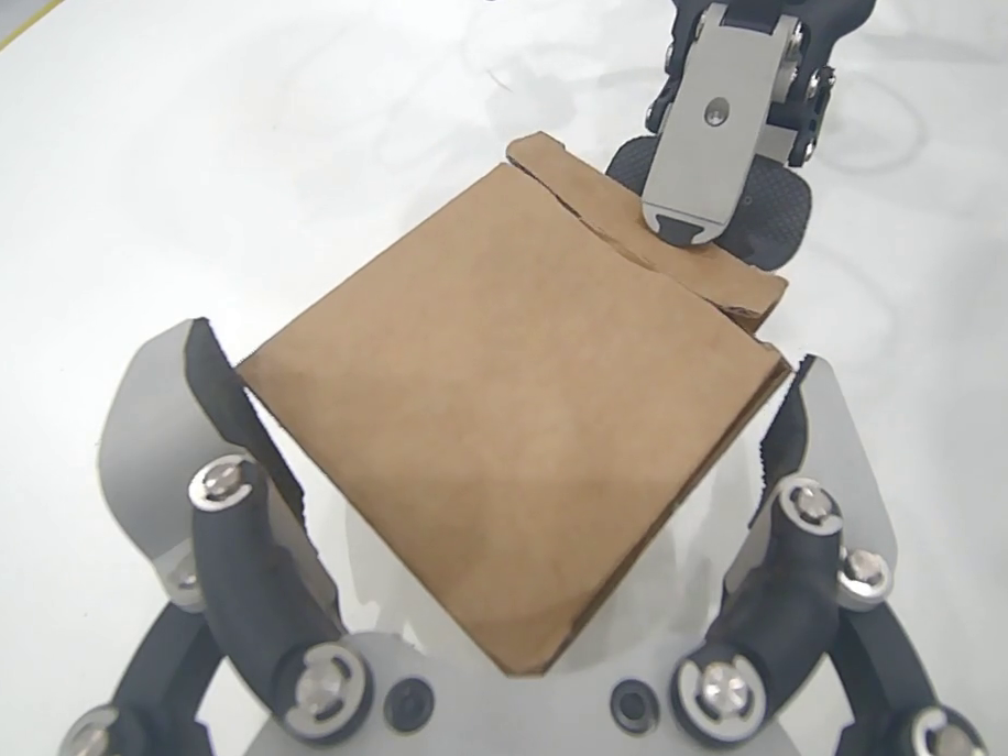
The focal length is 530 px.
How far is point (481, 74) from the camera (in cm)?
27.2
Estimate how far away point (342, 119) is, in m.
0.26
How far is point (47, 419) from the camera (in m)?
0.19
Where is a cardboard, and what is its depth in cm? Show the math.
Pixel: (529, 380)
Edges: (377, 531), (680, 250)
Apparent size = √((680 - 377)² + (531 - 250)²) = 413 px
Actual size ≈ 9.4 cm
Depth = focal length · actual size / apparent size = 530 · 9.4 / 413 = 12.1 cm
